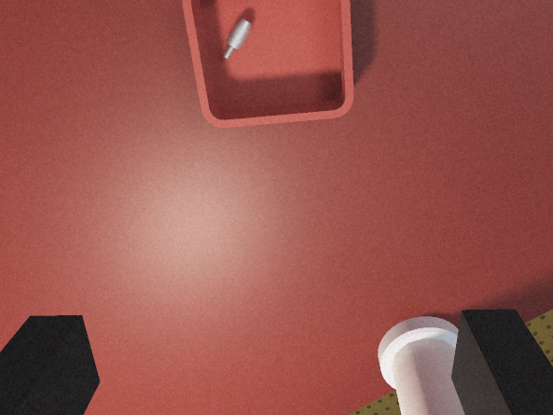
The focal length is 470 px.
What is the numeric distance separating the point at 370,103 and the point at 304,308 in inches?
8.30

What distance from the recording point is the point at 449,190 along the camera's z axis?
16.02 inches

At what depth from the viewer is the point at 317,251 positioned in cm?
43.9

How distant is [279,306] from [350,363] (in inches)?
4.11

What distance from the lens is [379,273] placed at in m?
0.447

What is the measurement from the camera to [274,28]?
35.4 centimetres

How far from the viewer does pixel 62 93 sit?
15.19 inches

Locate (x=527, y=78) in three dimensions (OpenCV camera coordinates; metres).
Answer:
(0.198, -0.102, 0.363)

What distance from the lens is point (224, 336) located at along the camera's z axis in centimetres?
48.6

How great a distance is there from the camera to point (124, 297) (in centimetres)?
47.0

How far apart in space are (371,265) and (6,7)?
364 mm

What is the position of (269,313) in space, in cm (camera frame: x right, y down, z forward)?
(-0.6, 10.6, 47.2)

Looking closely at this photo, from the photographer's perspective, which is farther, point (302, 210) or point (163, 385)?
point (163, 385)

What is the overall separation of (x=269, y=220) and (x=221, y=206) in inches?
1.74

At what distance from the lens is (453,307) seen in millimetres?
460
